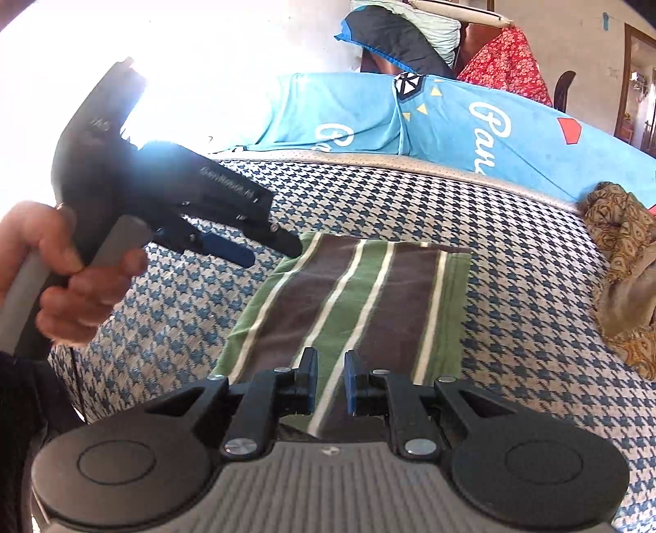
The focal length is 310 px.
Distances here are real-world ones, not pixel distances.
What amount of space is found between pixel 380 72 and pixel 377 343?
1619 mm

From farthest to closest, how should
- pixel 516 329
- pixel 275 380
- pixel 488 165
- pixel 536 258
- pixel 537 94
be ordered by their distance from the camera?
1. pixel 537 94
2. pixel 488 165
3. pixel 536 258
4. pixel 516 329
5. pixel 275 380

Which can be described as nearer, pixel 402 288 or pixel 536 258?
pixel 402 288

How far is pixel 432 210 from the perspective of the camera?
0.408 meters

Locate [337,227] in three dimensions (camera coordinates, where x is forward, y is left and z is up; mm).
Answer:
(385, -9, 73)

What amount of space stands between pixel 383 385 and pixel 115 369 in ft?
0.839

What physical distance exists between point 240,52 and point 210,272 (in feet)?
3.664

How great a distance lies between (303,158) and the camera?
547 millimetres

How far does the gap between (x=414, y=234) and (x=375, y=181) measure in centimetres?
15.3

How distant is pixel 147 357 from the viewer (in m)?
0.236

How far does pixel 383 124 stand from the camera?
510 millimetres

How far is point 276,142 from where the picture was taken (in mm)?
581

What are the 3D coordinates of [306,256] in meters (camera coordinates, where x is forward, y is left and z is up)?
(0.283, 0.022, 0.026)

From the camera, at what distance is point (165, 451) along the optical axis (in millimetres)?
50

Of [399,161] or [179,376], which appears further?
[399,161]

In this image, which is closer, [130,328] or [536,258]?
[130,328]

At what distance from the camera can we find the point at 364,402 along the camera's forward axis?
9.2 cm

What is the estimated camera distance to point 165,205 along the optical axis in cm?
16.2

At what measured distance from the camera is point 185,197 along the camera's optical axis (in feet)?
0.510

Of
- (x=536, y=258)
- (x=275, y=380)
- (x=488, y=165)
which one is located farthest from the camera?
(x=488, y=165)

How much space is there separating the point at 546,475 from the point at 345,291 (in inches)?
8.24

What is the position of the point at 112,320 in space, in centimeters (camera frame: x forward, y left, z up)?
(26.9, 23.5, -3.9)

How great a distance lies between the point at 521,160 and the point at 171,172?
1.867 ft
